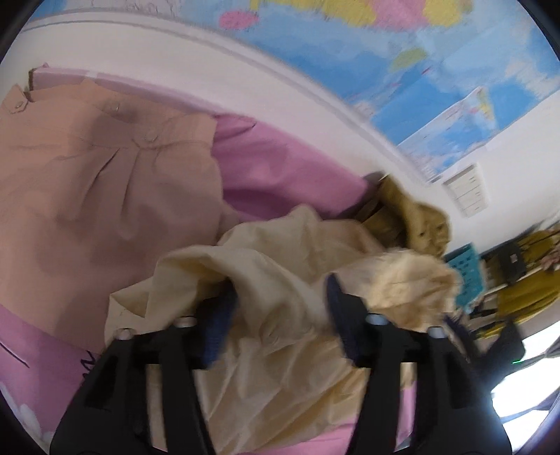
how far away is the point at x=152, y=203 from the camera in this shot
[centimetres] Just the number.
16.7
How far is it from the point at x=152, y=203 over to the point at x=123, y=172 (centimetres)? Just the number.
4.8
depth from camera for the point at x=145, y=146
[centimetres] Just the number.
18.8
Which of the point at x=218, y=323 and the point at x=320, y=211 is at the front, depth-wise?
point at x=218, y=323
the depth at the point at x=373, y=333 (centimetres)? Just the number.
6.8
